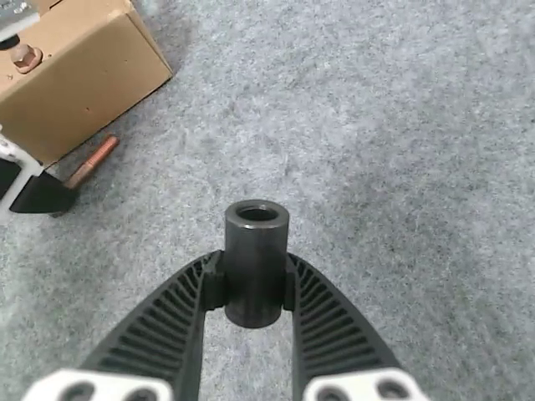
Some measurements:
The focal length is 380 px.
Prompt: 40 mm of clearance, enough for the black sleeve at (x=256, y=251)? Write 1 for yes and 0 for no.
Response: 1

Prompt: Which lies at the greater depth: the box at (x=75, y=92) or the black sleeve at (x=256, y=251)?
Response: the box

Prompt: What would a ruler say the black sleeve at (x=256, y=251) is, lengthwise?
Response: 43 mm

